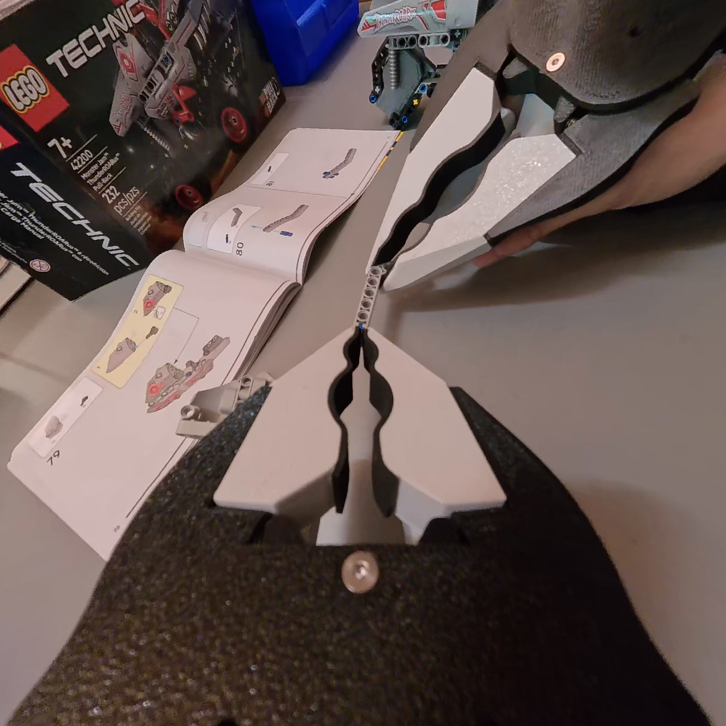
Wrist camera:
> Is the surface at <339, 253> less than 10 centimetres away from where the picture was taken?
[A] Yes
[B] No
B
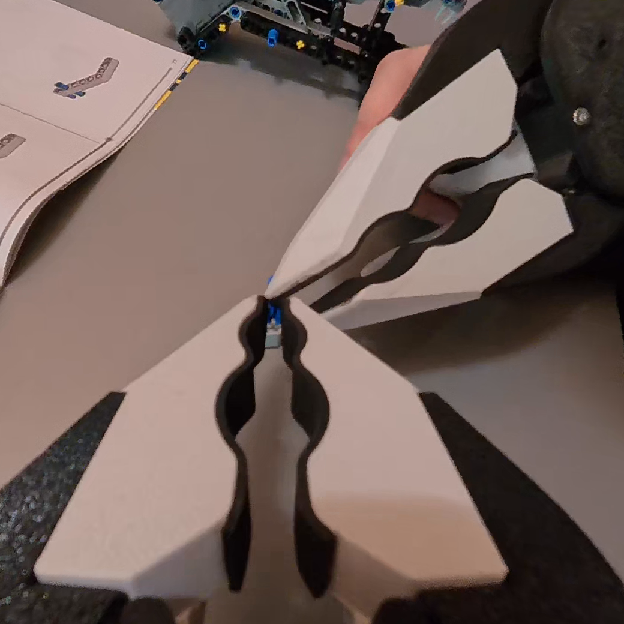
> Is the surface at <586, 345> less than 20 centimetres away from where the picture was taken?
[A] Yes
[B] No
B
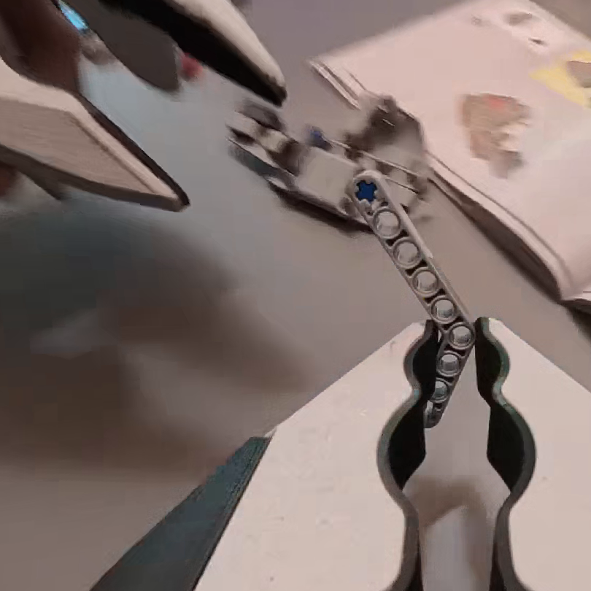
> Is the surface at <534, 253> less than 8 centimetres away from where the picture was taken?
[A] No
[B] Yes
A
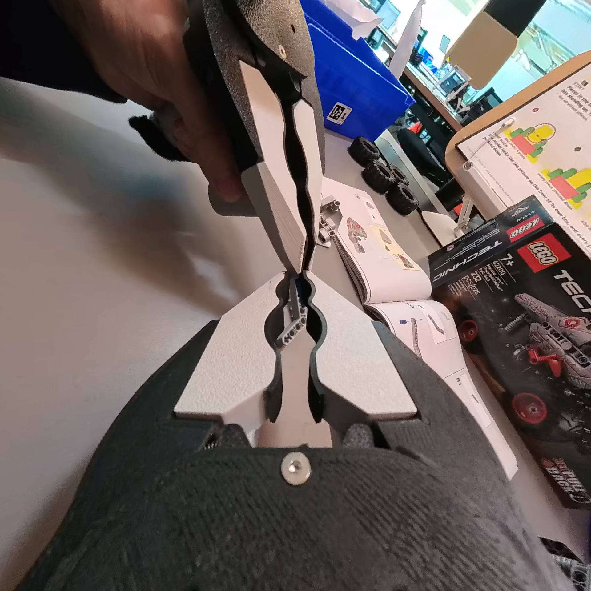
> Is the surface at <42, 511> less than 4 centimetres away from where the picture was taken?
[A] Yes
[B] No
B
